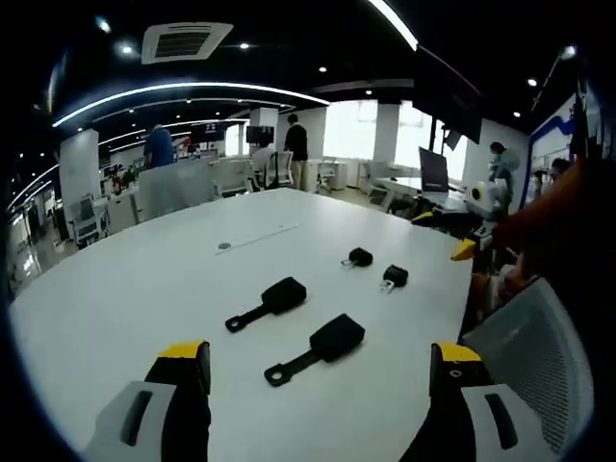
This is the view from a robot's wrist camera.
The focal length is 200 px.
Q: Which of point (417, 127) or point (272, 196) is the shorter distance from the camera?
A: Point (272, 196).
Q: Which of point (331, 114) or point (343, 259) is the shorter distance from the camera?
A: Point (343, 259).
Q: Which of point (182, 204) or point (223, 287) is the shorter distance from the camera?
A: Point (223, 287).
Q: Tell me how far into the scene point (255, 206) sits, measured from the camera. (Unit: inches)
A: About 34.1 inches.
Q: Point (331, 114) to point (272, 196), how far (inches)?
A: About 207.2 inches.
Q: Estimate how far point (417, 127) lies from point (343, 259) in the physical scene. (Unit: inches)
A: About 181.3 inches.
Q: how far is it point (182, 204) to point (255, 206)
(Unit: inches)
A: About 18.2 inches.
